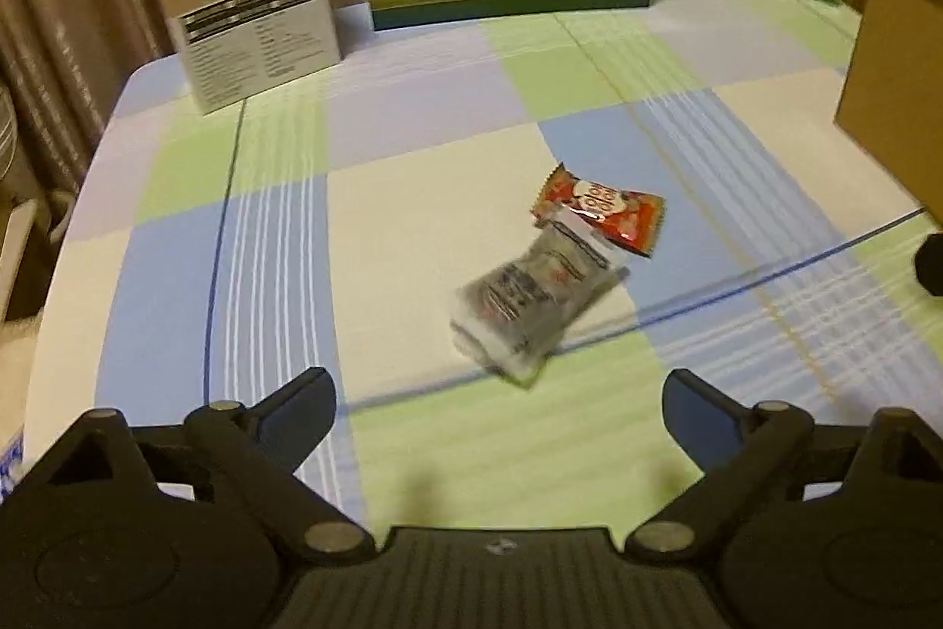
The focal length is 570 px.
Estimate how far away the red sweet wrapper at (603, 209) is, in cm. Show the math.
Real size ≈ 7.1 cm
Edge pixels: (541, 189), (658, 228)
Size in the image = √((658 − 541)² + (228 − 189)²) = 123 px
Distance = focal length × real size ÷ size in the image = 570 × 7.1 ÷ 123 = 32.9 cm
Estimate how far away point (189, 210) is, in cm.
35.0
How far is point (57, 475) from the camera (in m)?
0.061
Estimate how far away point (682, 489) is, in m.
0.214
